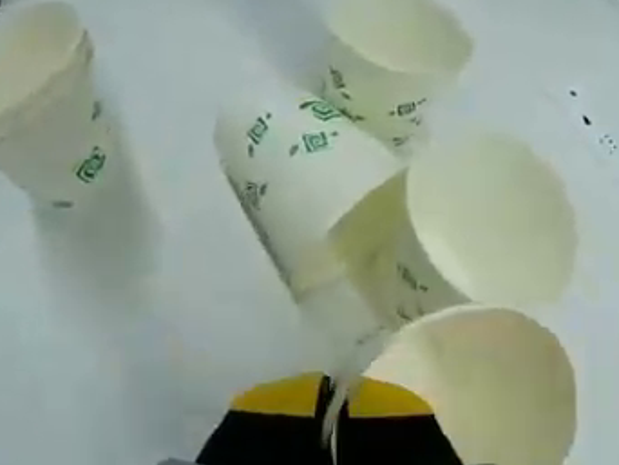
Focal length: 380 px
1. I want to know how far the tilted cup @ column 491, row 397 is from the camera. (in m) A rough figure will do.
It's roughly 0.13m from the lens.
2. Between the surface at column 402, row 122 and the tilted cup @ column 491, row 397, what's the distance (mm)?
Roughly 134mm in a straight line.
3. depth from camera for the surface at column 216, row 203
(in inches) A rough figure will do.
8in.
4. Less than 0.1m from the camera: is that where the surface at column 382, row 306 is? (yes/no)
No.
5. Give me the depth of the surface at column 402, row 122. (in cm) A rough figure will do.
It's 18cm away.
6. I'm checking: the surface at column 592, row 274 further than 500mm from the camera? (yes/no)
No.
